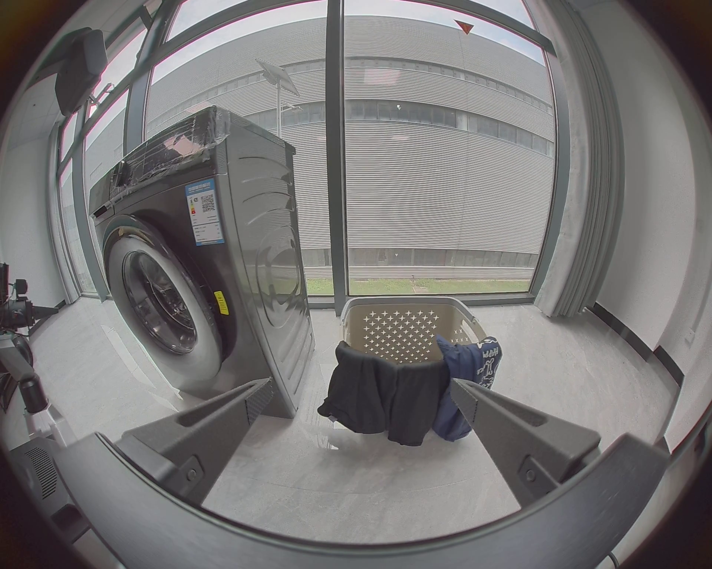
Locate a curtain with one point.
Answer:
[587,186]

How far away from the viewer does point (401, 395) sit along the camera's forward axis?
0.405 m

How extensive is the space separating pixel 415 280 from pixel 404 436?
0.918m

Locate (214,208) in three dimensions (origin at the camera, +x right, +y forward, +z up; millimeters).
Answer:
(-232, 260, 124)

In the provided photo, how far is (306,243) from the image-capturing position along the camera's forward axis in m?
1.073

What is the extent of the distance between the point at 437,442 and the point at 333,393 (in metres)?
0.387

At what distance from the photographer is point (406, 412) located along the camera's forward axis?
1.354 feet

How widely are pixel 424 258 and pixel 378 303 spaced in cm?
65.8

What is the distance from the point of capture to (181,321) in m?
0.491

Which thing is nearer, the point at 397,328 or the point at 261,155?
the point at 261,155

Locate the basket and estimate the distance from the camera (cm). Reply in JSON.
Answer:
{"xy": [404, 304], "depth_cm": 61.9}

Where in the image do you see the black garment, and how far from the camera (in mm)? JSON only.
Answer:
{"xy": [385, 397], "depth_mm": 407}

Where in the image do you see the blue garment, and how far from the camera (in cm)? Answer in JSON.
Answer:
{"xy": [464, 370], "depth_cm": 36.1}

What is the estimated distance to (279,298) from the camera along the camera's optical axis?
49.7 cm

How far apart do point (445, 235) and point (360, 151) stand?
670 millimetres

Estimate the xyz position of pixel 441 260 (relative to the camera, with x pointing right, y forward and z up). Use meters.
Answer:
(0.529, 1.140, 0.146)

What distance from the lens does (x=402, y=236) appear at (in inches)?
42.39

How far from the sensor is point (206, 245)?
0.288m

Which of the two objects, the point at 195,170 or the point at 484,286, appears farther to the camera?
the point at 484,286

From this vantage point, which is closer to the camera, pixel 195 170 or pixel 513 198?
pixel 195 170

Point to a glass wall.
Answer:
(445, 186)

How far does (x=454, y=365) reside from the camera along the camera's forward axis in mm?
366
